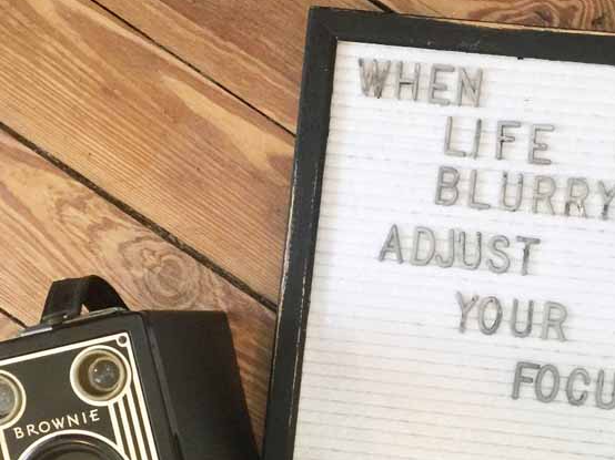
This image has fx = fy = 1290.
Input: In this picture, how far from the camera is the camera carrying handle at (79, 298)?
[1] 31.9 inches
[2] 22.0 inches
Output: [2]
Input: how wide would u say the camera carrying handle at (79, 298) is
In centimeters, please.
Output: 1.6 centimeters.
